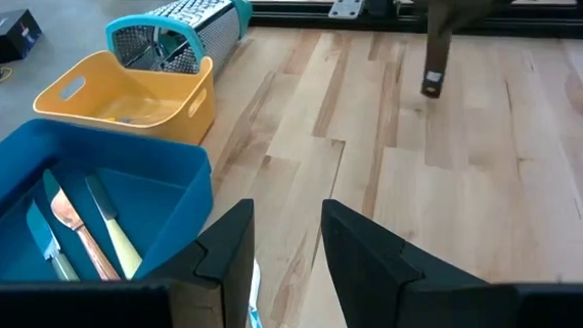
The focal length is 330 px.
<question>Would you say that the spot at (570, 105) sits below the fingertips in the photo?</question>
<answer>No.</answer>
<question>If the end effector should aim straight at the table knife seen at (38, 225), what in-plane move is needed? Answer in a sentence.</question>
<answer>It needs 25 centimeters to the left and 14 centimeters down.</answer>
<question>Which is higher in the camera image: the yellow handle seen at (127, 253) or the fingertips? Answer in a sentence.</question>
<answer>In the camera image, the fingertips appear higher than the yellow handle seen at (127, 253).</answer>
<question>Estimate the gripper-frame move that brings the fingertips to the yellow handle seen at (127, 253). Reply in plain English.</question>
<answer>13 centimeters to the left, 14 centimeters down and 16 centimeters forward in the hand's frame.</answer>
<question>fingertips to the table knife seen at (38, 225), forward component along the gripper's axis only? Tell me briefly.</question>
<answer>21 centimeters ahead.</answer>
